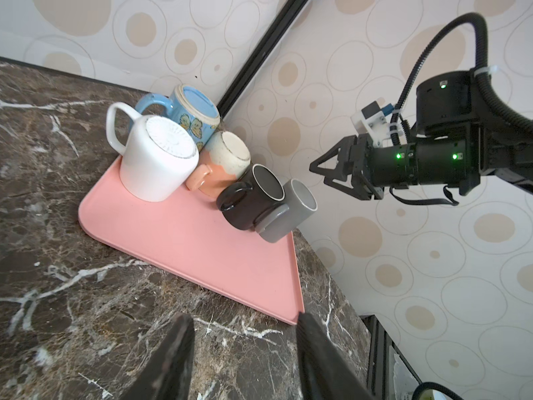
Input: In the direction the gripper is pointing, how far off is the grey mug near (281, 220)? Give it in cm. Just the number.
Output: 30.5
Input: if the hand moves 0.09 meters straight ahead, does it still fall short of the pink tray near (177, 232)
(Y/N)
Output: Y
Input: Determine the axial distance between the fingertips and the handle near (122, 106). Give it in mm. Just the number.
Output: 256
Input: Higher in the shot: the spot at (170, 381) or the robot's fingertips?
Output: the robot's fingertips
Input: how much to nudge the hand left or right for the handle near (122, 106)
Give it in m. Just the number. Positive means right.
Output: -0.158
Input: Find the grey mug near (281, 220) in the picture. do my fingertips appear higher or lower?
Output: lower
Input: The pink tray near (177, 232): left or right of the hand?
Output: left
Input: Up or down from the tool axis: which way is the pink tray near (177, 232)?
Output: down
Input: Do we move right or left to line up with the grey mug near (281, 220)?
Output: right
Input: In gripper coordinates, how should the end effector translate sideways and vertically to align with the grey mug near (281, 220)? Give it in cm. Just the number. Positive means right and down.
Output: [7.5, 13.6]
